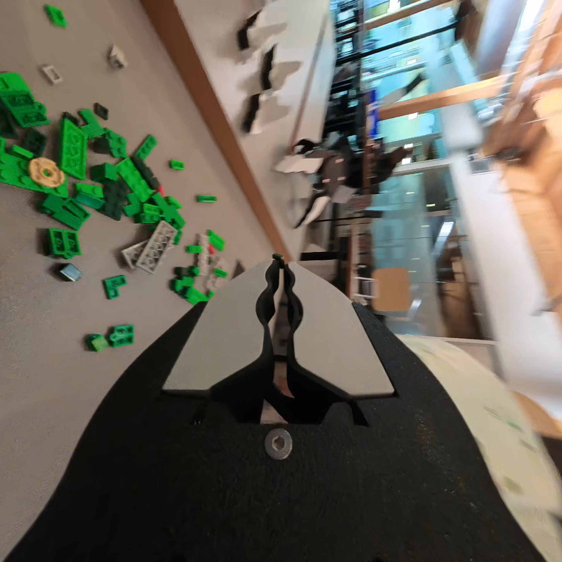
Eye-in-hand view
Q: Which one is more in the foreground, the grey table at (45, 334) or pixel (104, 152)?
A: The grey table at (45, 334)
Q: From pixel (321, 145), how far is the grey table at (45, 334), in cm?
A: 51 cm
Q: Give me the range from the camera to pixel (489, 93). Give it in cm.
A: 374 cm
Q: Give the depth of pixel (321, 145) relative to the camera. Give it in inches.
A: 19 in
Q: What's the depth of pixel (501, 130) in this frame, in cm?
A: 407 cm
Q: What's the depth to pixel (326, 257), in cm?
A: 229 cm
